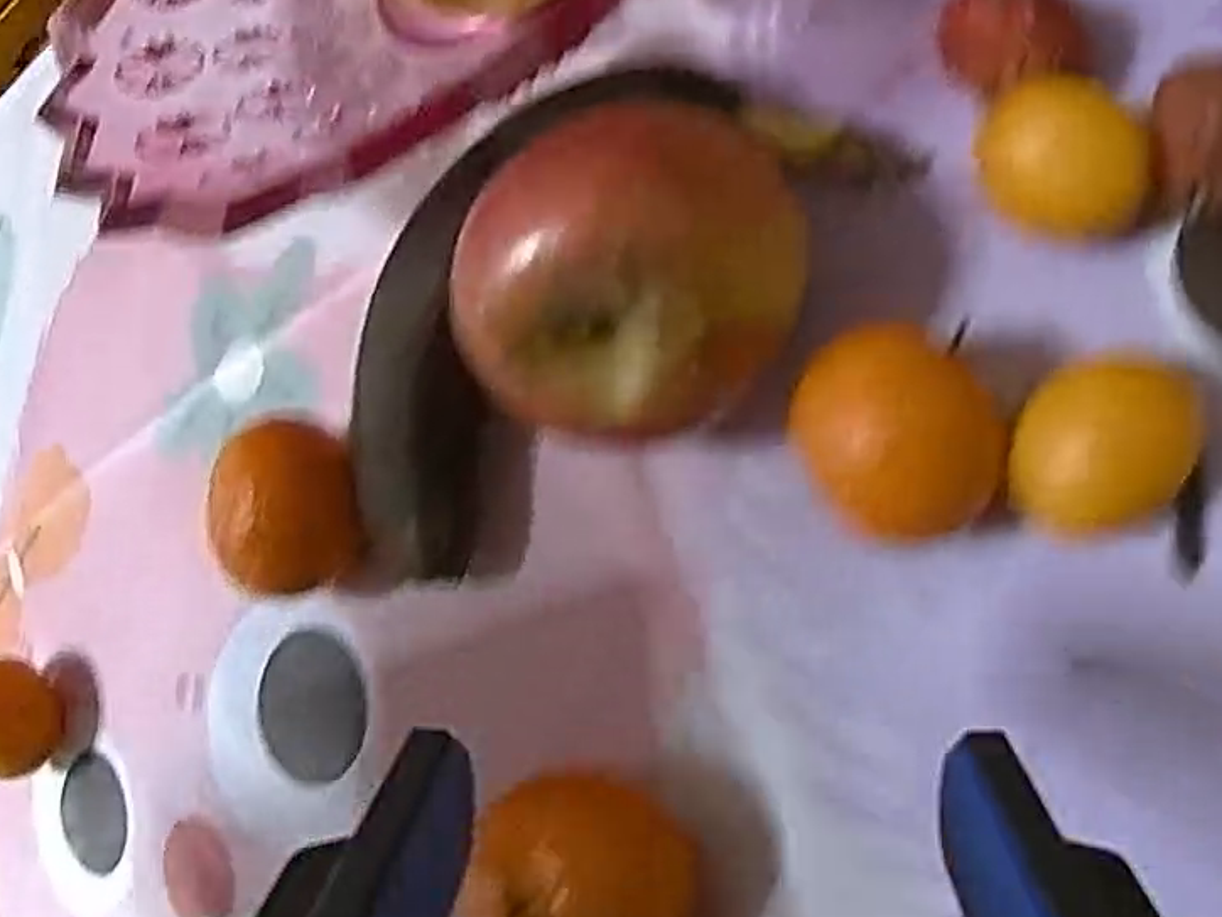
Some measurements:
> Tell me how wide the apple at (630, 262) is.
66 mm
> Now determine: the apple at (630, 262) or the pink dish at (237, 65), which is farther from the camera?
The pink dish
